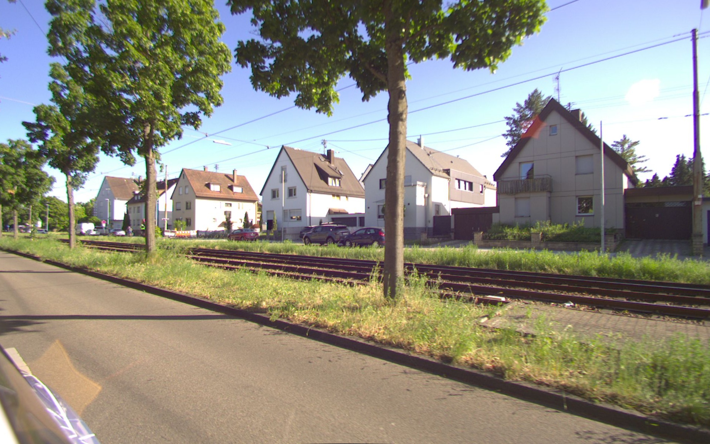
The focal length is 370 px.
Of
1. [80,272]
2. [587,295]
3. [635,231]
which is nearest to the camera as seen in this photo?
[587,295]

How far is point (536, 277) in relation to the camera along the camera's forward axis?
1131cm

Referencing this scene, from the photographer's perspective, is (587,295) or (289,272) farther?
(289,272)

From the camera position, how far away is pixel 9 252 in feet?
78.0

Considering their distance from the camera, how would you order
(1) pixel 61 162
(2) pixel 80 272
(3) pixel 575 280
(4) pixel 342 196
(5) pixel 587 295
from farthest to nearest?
(4) pixel 342 196 > (1) pixel 61 162 > (2) pixel 80 272 > (3) pixel 575 280 > (5) pixel 587 295

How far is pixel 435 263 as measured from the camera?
46.4 feet

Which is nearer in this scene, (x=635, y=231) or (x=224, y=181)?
(x=635, y=231)

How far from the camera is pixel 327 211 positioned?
4705 centimetres

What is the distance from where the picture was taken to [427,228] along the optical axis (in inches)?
1323

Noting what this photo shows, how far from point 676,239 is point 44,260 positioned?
35.3 metres

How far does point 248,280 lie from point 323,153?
4403 cm

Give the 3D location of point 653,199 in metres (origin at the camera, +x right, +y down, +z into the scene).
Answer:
(19.91, -1.35, 24.18)

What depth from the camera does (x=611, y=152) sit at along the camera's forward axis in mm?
24492

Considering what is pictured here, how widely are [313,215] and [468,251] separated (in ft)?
81.3

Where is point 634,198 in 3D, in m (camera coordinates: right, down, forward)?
(19.19, -1.44, 24.85)

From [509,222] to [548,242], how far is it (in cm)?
611

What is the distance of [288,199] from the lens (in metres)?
47.1

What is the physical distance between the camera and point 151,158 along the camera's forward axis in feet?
41.2

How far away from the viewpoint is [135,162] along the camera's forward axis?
1357 cm

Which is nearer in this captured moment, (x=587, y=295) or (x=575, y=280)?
(x=587, y=295)

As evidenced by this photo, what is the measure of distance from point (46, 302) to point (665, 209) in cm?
3142

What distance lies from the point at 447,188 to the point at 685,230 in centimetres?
1752

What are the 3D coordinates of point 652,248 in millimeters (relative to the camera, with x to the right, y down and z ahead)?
(17416, 1574, 21181)
